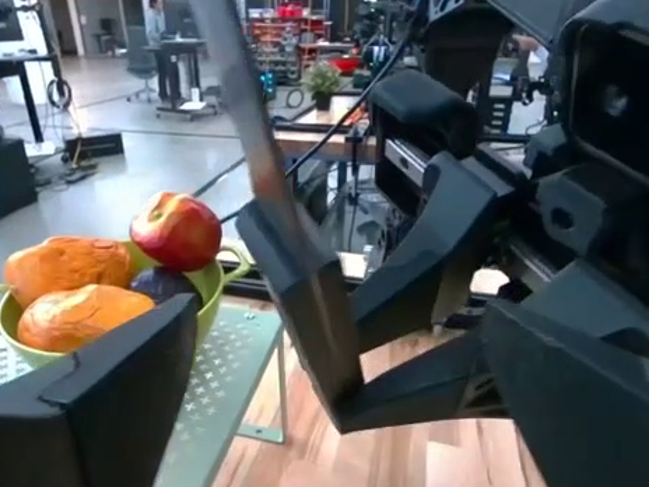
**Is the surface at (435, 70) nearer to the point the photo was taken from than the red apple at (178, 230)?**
no

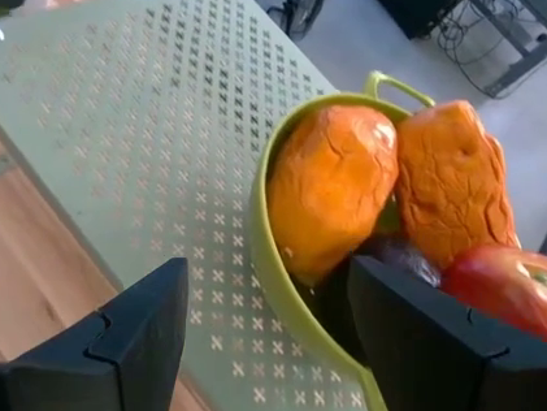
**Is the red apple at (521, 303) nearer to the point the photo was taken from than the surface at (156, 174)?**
yes

